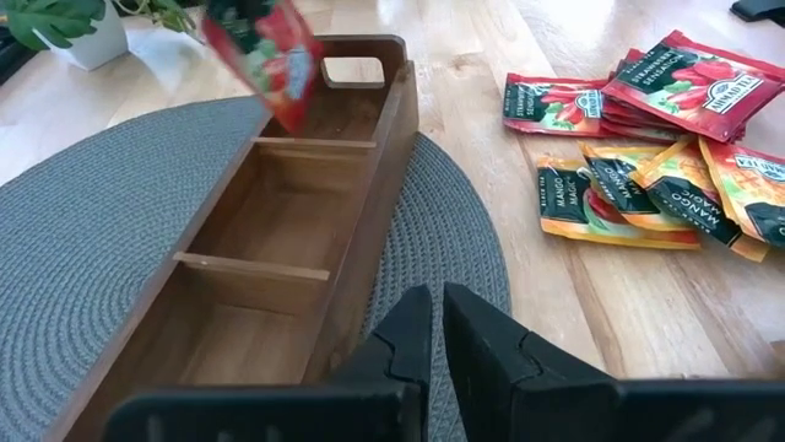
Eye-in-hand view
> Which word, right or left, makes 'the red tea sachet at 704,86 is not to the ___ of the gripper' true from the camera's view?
left
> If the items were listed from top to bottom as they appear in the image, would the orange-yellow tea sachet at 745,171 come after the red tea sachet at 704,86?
yes
